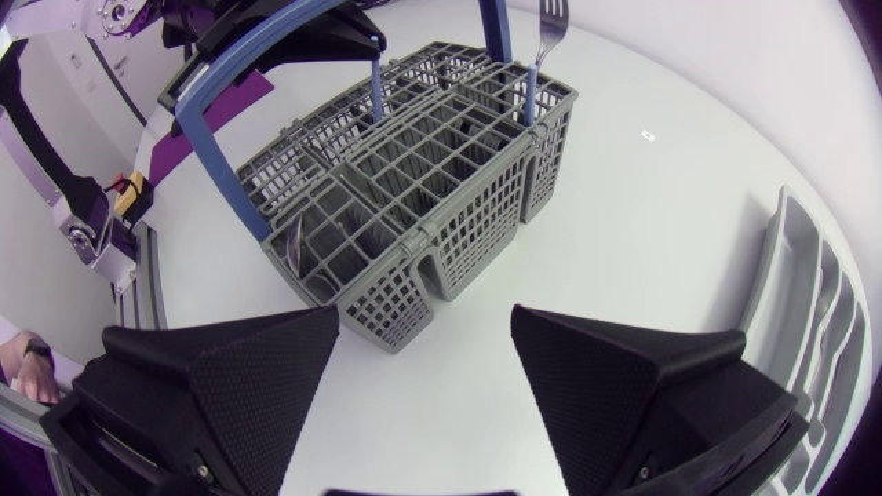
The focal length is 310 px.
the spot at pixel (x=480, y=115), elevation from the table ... 0.118 m.
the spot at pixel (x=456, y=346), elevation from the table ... 0.000 m.
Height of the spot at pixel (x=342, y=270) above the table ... 0.115 m.
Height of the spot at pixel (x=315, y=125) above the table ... 0.116 m.
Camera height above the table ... 0.241 m.
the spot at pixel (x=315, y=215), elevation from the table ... 0.121 m.
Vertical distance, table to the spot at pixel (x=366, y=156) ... 0.120 m.
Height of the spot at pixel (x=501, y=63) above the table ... 0.122 m.
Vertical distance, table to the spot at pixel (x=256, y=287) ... 0.000 m.
